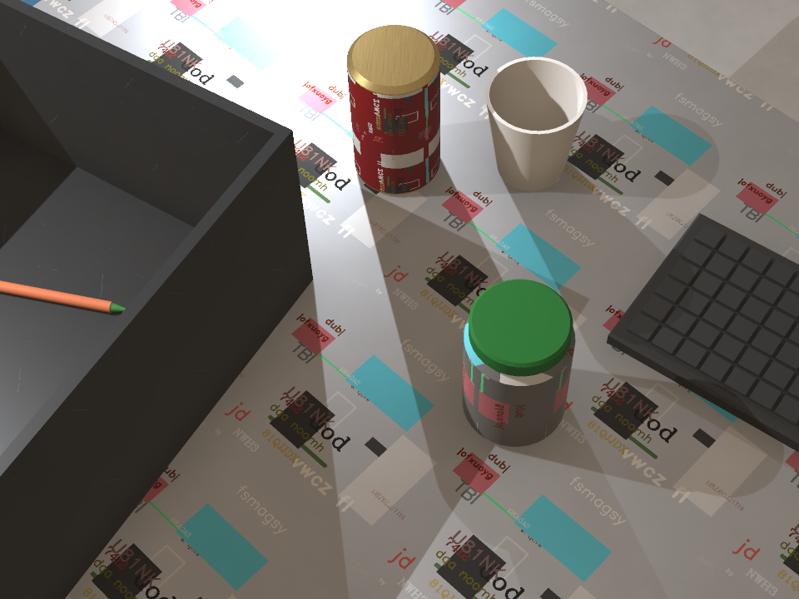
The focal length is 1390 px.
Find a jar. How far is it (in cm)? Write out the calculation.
Location: (517, 362)
Opposite edges: (463, 361), (571, 364)
Apparent size = sqrt((571 - 463)^2 + (364 - 361)^2) = 108 px
Real size ≈ 6.8 cm
Depth = focal length * real size / apparent size = 1390 * 6.8 / 108 = 87.5 cm
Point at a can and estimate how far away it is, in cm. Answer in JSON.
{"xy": [395, 108], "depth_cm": 97.6}
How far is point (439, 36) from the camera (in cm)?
115.2
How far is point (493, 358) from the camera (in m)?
0.858
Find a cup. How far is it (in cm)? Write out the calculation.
Location: (533, 107)
Opposite edges: (530, 57), (551, 184)
Apparent size = sqrt((551 - 530)^2 + (184 - 57)^2) = 129 px
Real size ≈ 9.7 cm
Depth = focal length * real size / apparent size = 1390 * 9.7 / 129 = 104.5 cm
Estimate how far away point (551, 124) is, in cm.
106.8
